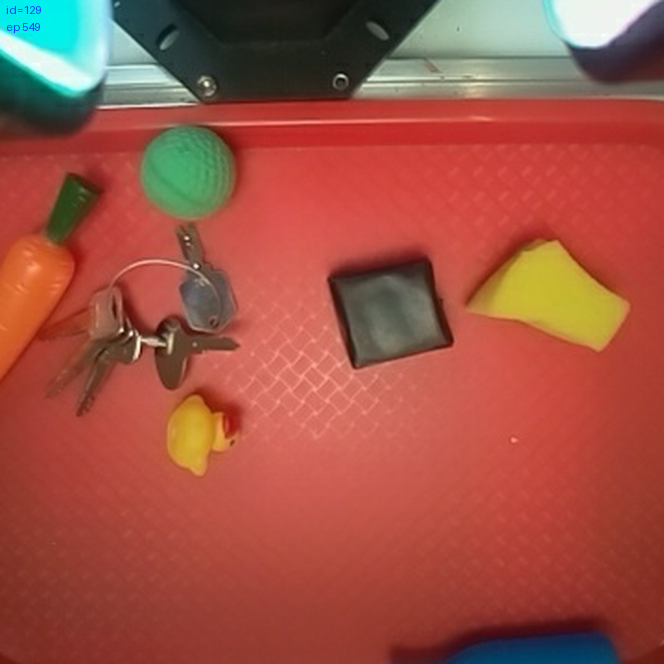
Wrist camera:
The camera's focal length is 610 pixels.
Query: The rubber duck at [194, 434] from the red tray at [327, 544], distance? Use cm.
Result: About 9.3 cm
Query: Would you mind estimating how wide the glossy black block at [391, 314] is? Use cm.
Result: About 4.8 cm
